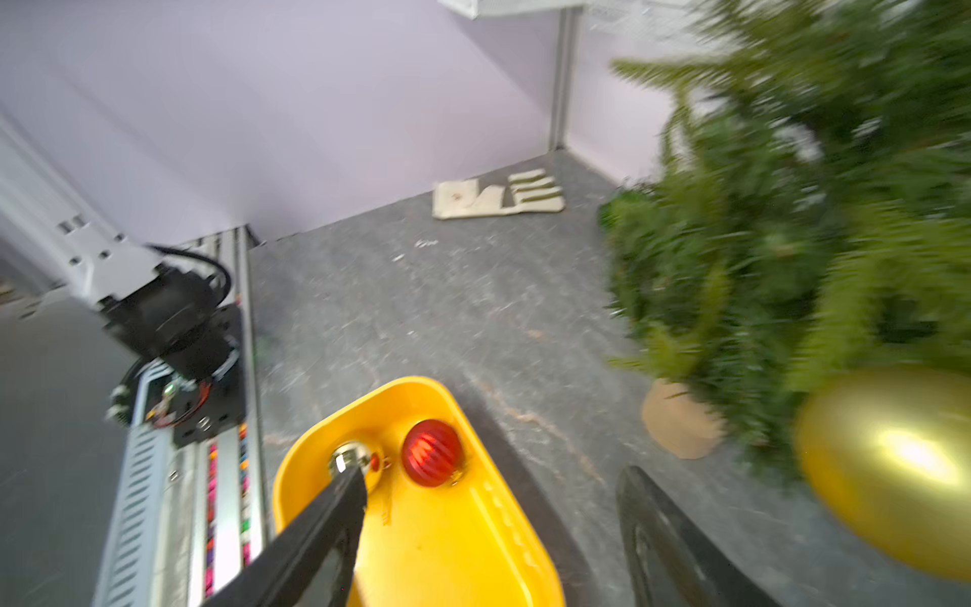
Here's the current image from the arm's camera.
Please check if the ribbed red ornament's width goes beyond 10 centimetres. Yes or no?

No

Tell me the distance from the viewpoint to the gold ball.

10.8 centimetres

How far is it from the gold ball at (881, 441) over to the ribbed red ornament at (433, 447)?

28.9 centimetres

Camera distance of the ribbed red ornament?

31.8 centimetres

